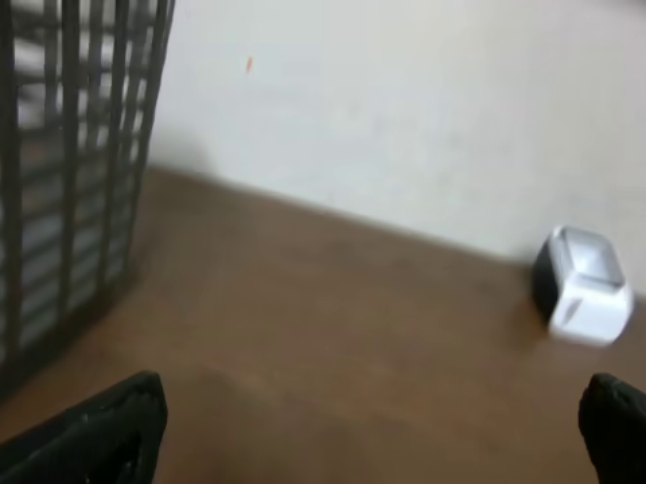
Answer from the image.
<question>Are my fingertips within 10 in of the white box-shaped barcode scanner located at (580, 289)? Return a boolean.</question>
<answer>False</answer>
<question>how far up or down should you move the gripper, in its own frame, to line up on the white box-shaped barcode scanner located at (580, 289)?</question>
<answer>Down by 7.3 in</answer>
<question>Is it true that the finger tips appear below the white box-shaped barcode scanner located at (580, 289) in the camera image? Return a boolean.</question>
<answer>True</answer>
